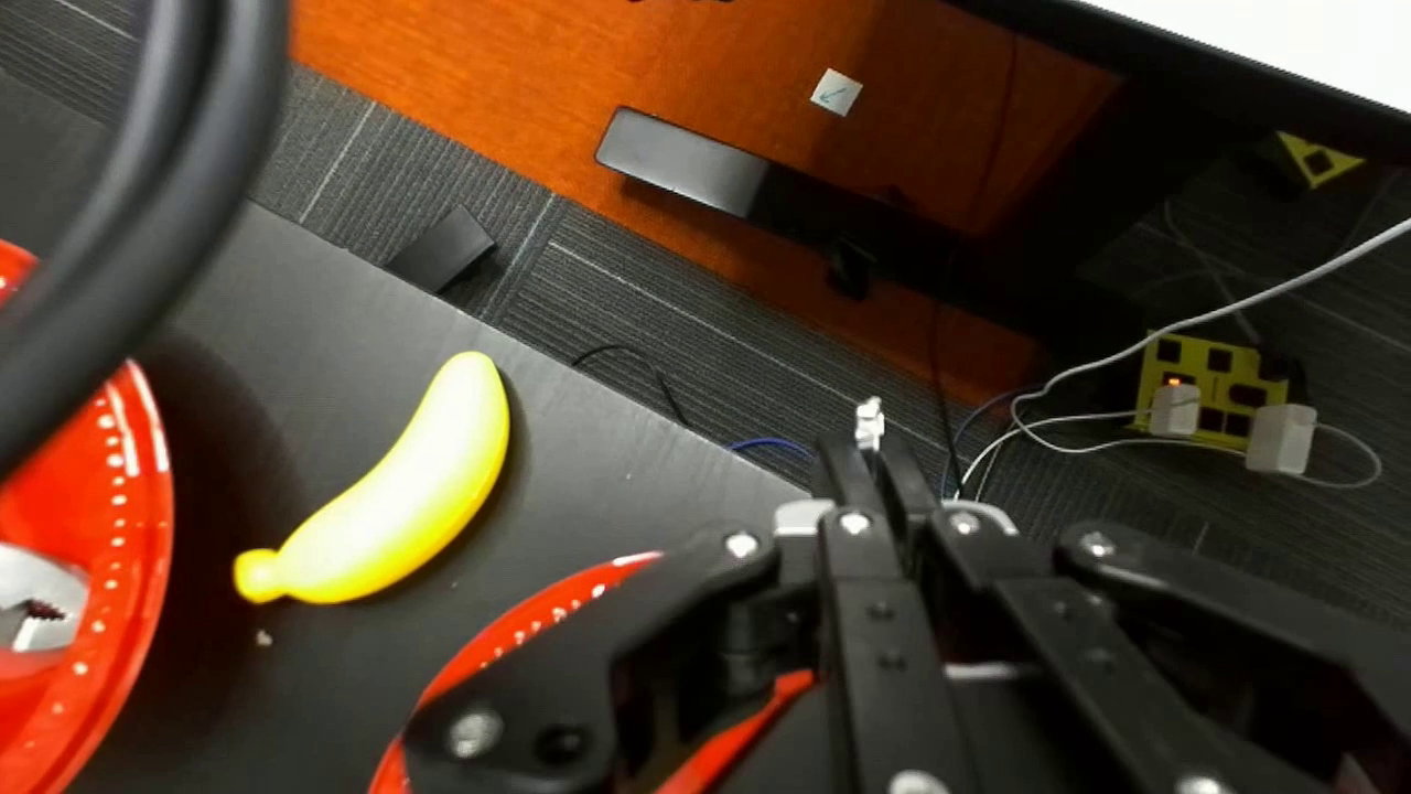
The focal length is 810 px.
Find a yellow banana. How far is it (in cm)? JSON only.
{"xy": [385, 503], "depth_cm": 23.1}
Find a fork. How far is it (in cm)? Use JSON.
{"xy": [869, 426], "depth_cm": 16.6}
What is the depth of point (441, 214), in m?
1.106
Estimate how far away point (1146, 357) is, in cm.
98.4
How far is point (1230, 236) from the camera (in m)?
1.063
